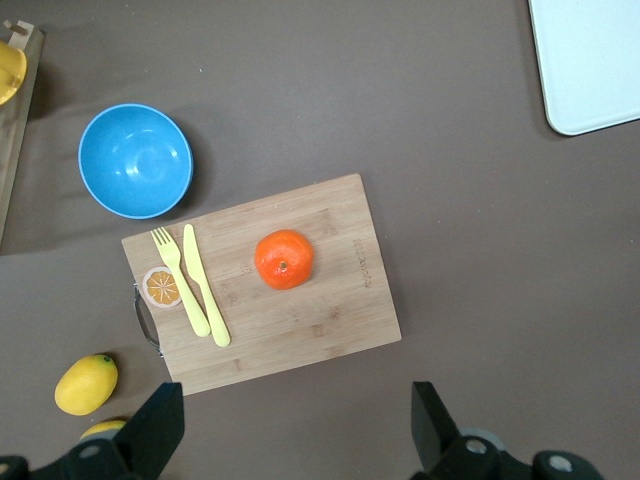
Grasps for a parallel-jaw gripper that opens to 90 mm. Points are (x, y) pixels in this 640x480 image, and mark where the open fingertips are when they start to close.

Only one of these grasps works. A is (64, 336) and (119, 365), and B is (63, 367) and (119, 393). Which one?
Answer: B

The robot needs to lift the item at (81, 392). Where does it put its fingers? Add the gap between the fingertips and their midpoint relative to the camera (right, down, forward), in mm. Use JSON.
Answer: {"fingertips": [[70, 358], [114, 403]], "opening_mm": 87, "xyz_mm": [-322, 191, 537]}

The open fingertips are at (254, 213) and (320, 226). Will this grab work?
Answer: No

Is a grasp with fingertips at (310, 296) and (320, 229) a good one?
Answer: No

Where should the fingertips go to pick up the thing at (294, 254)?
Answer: [[251, 244], [316, 271]]

